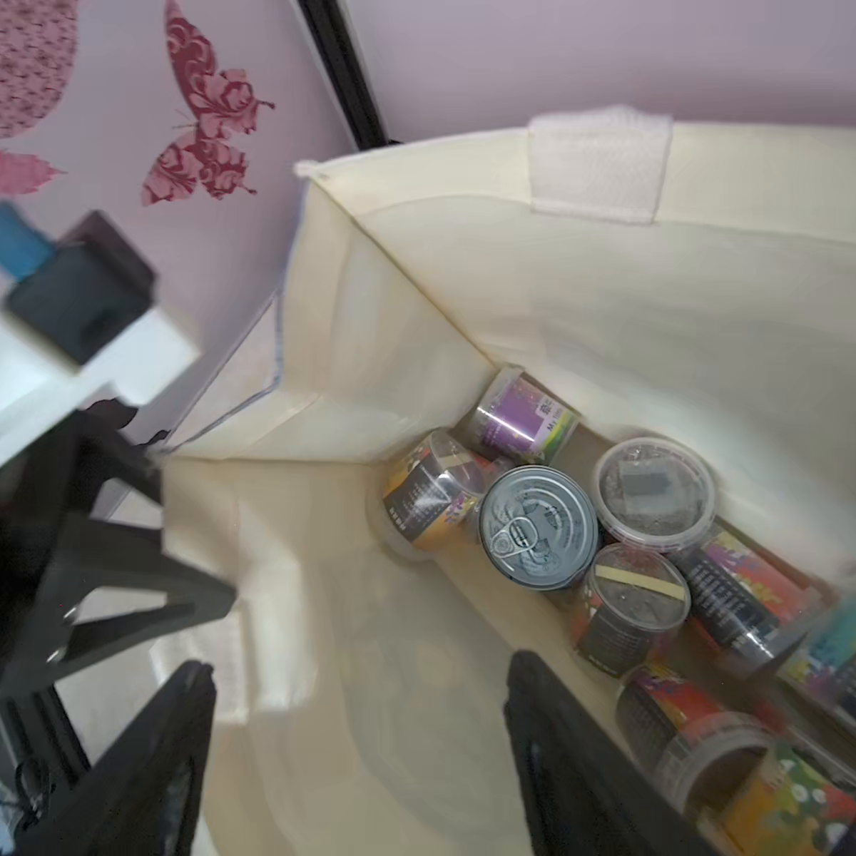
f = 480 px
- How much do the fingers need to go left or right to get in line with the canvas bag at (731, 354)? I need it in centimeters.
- 15.9 cm to the right.
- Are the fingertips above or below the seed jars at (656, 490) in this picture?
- Below.
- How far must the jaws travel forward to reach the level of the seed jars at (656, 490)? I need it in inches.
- Approx. 7.8 in.
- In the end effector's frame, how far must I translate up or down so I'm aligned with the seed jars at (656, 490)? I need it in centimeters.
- 9.2 cm down.
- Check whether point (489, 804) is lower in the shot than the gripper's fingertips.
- Yes.
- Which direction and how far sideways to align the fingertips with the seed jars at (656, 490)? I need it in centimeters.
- 18.9 cm to the right.
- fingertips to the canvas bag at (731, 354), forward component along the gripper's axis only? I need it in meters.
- Approx. 0.136 m.
